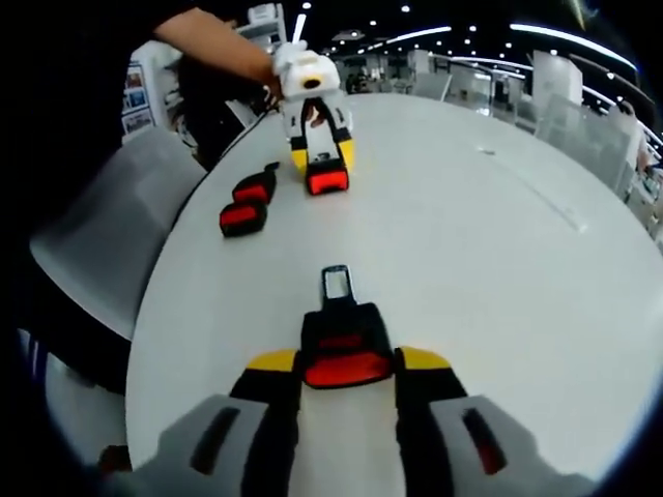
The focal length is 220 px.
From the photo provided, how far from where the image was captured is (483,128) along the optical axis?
501 mm

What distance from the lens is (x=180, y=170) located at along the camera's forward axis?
1.187 ft

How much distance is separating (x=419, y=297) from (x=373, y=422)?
0.096 meters

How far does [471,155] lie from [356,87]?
5963mm

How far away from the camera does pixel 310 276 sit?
0.595 ft

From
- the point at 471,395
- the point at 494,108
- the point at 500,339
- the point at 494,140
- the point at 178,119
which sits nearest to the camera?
the point at 471,395

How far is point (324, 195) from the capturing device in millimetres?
270

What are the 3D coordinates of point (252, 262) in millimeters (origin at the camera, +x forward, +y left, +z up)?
(201, 84, -9)

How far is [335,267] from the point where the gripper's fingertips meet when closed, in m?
0.068

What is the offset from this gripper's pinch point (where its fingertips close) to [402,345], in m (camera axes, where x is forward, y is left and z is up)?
(0.006, -0.039, 0.001)

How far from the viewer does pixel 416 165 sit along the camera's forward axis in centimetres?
31.2

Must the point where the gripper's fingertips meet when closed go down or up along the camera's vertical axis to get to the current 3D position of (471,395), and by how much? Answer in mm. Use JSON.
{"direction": "down", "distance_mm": 28}

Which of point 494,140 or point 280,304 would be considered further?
point 494,140

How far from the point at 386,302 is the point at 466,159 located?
13.11 inches

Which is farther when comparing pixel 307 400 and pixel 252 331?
pixel 252 331

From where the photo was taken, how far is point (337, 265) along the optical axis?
172 millimetres

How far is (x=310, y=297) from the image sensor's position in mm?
167

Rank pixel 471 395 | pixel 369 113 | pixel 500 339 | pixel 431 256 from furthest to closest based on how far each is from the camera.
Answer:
pixel 369 113 → pixel 431 256 → pixel 500 339 → pixel 471 395

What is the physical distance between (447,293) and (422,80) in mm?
1840

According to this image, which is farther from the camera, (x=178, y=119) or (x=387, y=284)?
(x=178, y=119)

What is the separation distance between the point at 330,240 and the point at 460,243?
12.6 cm

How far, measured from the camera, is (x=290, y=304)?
16.4cm

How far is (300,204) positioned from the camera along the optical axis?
26.2 centimetres

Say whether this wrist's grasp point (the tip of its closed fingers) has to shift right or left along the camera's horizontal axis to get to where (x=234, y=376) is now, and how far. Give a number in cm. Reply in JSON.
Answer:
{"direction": "left", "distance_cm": 7.8}

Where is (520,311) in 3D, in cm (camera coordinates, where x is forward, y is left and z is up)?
(12.8, -15.0, -4.7)

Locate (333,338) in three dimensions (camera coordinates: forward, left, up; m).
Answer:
(0.111, 0.003, -0.045)

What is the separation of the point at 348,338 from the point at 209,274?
164mm
